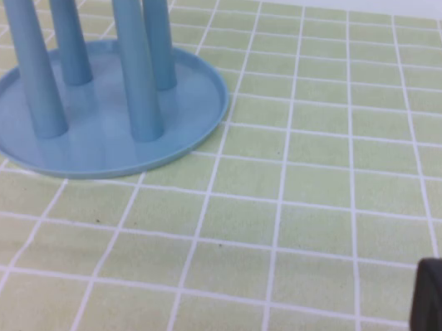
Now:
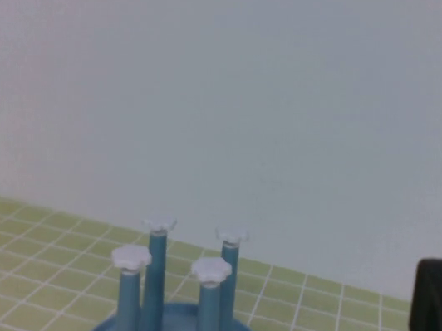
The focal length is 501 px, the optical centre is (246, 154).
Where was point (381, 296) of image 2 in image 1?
[347, 14]
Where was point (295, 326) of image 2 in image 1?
[250, 51]
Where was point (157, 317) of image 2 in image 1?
[78, 49]
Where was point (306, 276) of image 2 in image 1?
[260, 4]
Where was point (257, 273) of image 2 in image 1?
[202, 6]
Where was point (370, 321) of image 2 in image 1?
[336, 38]
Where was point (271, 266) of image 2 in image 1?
out of view
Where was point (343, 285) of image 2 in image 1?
[303, 8]
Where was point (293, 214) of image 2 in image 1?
out of view
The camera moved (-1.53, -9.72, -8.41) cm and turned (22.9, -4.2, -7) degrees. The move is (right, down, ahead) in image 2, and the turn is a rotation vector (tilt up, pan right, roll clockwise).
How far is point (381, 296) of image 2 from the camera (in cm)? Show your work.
Match in image 1: (347, 14)
Lens distortion: small
Corrected for the turn = (347, 14) rotated by (-22.9, 4.2, 7) degrees = (387, 233)
Shift in y = 233 − 296 = -63 px
Pixels from centre = 233 − 154 = 79 px
Depth = (focal length × move down − pixels from centre × move ahead) ÷ shift = (501 × (-9.72) − 79 × (-8.41)) ÷ (-63) = (-4869.72 − (-664.39)) ÷ (-63) = -4205.33 ÷ (-63) = 66.8 cm
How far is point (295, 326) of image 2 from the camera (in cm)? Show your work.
Match in image 1: (250, 51)
Lens distortion: small
Corrected for the turn = (250, 51) rotated by (-22.9, 4.2, 7) degrees = (287, 257)
Shift in y = 257 − 326 = -69 px
Pixels from centre = 257 − 154 = 103 px
Depth = (focal length × move down − pixels from centre × move ahead) ÷ shift = (501 × (-9.72) − 103 × (-8.41)) ÷ (-69) = (-4869.72 − (-866.23)) ÷ (-69) = -4003.49 ÷ (-69) = 58.0 cm
